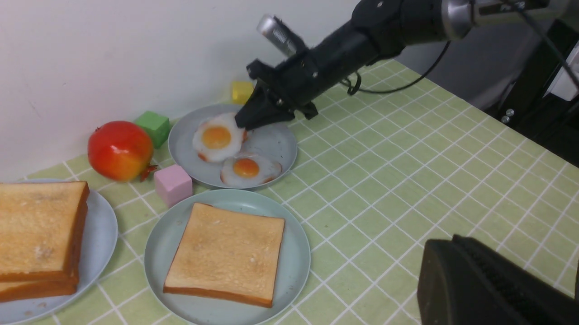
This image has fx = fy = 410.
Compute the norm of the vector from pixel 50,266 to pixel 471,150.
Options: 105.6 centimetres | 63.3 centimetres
63.3 centimetres
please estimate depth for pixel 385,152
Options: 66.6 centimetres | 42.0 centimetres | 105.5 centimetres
66.6 centimetres
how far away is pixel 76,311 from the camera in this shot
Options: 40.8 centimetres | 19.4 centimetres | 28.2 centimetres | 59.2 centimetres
40.8 centimetres
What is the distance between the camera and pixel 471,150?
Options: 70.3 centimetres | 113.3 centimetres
70.3 centimetres
